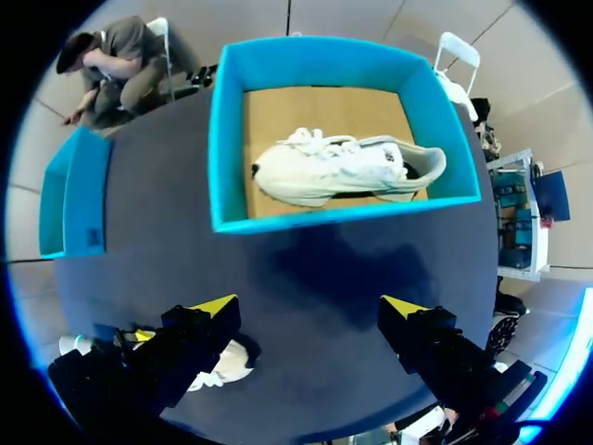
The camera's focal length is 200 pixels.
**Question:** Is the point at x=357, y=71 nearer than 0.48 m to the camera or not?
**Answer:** yes

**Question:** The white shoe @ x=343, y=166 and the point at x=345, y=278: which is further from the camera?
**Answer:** point at x=345, y=278

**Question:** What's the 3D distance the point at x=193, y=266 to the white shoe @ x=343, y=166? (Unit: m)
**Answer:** 0.303

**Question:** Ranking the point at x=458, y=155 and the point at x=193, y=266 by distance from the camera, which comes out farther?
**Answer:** point at x=193, y=266

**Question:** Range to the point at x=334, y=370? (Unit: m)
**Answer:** 0.323

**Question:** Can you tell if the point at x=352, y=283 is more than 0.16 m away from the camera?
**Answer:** yes

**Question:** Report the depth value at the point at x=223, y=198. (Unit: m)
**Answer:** 0.196

